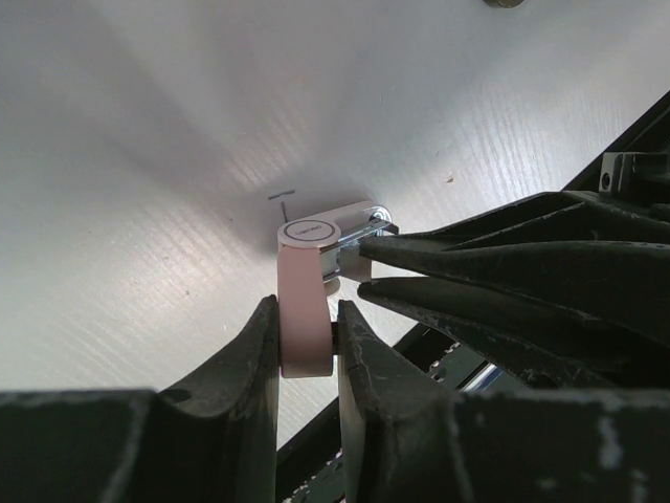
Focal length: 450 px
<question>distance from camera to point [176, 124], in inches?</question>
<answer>6.4</answer>
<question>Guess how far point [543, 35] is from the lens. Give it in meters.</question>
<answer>0.230</answer>
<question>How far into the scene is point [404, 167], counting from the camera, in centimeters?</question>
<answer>22.2</answer>
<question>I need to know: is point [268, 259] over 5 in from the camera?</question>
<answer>Yes</answer>
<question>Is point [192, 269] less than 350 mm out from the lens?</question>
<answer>Yes</answer>
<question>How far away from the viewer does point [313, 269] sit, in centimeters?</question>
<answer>15.6</answer>
